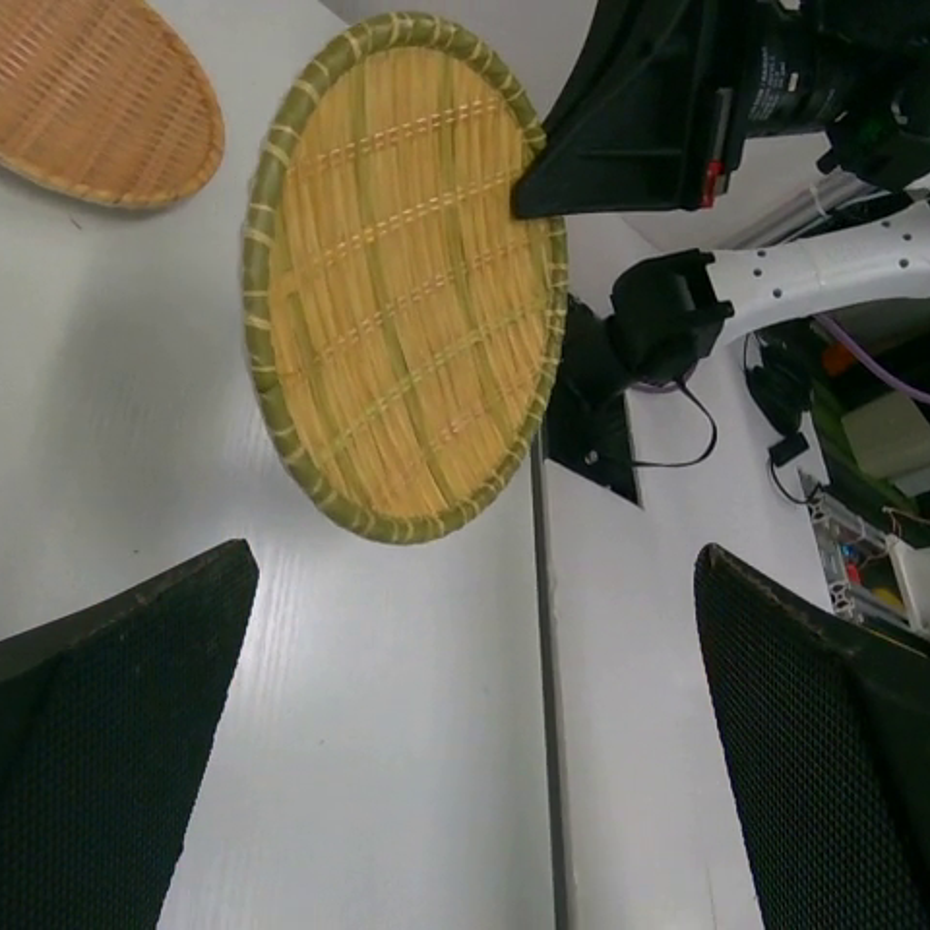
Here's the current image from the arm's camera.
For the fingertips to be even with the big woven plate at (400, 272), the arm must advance 0.14 meters.
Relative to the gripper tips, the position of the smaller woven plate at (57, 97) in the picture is higher.
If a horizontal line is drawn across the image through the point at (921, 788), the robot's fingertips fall above it.
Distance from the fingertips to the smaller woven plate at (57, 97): 0.41 meters.
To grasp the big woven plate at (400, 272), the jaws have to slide left.
